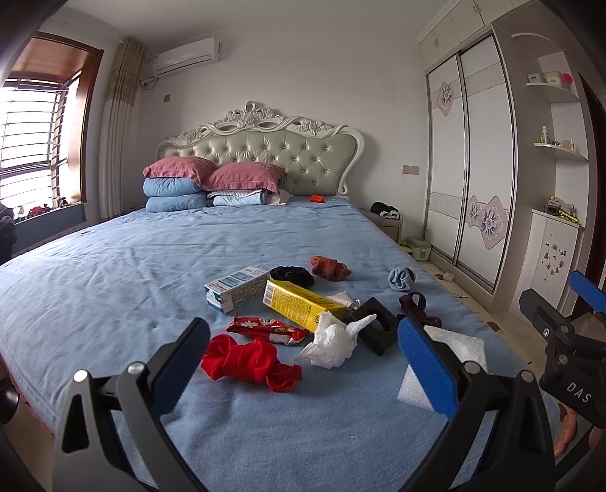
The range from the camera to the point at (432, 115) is 1.8 meters.
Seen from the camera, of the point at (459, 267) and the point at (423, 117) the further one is the point at (423, 117).
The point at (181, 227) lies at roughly 1.0 meters from the camera.
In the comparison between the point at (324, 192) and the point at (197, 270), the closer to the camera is the point at (197, 270).
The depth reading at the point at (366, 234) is 0.9 meters.
